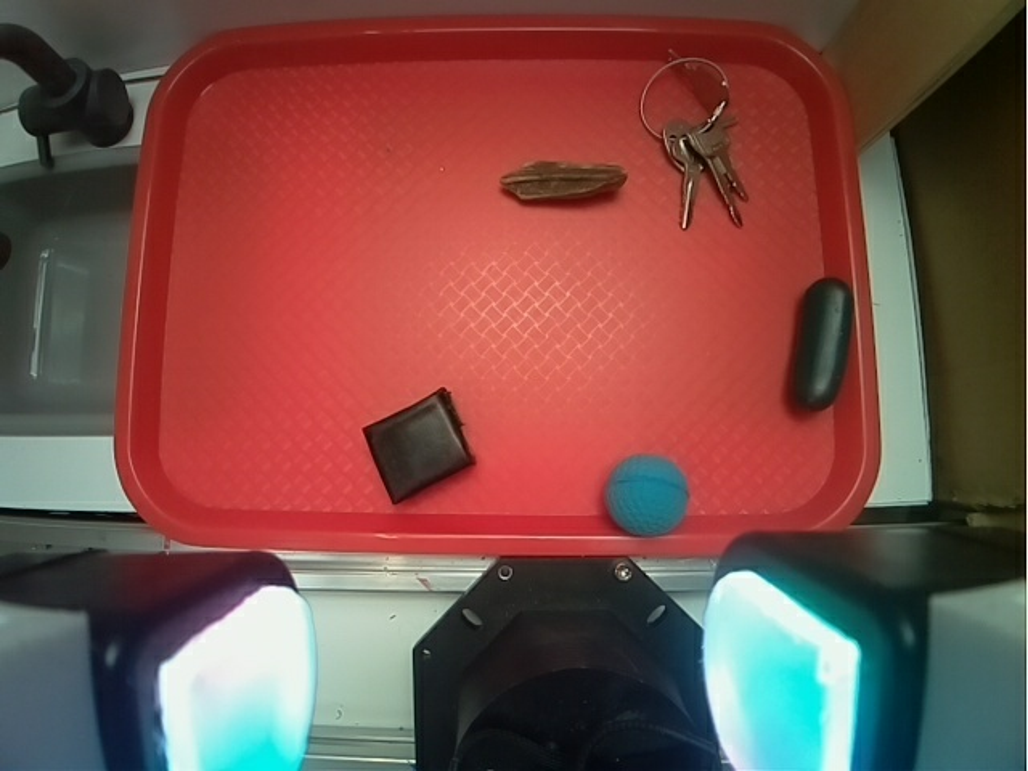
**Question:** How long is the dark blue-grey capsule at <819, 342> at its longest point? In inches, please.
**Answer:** It measures roughly 2.8 inches.

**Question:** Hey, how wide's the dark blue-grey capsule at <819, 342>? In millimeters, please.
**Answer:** Around 27 millimeters, I'd say.

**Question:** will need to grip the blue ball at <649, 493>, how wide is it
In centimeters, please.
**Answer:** About 4.1 centimeters.

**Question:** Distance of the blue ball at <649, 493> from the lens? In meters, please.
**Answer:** That's 0.259 meters.

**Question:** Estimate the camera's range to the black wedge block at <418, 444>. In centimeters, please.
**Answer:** 27.8 centimeters or so.

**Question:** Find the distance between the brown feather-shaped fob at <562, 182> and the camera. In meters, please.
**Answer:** I'd estimate 0.297 meters.

